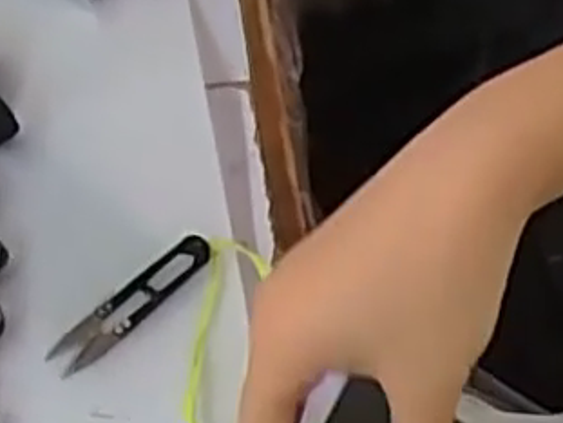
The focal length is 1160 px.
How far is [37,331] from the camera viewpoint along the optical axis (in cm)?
59.7

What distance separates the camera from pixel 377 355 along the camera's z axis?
34.3cm

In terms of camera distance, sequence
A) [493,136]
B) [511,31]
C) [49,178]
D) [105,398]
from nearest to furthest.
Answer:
[493,136], [105,398], [49,178], [511,31]

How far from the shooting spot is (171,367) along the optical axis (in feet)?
1.926

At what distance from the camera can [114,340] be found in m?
0.597

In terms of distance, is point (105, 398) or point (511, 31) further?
point (511, 31)

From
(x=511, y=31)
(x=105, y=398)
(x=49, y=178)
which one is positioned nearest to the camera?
(x=105, y=398)

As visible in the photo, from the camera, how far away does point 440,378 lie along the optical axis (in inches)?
13.68

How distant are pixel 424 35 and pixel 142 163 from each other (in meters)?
0.440

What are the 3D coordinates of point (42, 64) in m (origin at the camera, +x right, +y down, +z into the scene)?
(-0.147, -0.091, 0.702)

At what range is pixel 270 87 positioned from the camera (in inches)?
28.70

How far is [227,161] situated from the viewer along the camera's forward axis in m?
0.681

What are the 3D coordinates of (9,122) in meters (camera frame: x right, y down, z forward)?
(-0.155, -0.051, 0.654)

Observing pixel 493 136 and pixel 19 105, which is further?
pixel 19 105

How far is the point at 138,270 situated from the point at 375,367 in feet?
0.969

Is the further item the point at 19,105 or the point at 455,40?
the point at 455,40

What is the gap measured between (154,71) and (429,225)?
16.09 inches

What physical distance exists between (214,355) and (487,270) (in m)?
0.273

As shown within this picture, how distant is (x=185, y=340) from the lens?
593 mm

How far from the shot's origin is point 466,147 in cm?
33.6

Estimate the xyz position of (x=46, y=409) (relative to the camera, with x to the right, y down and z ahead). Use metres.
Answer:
(-0.118, 0.100, 0.577)

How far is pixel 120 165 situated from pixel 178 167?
1.32 inches

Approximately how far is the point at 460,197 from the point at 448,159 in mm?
12
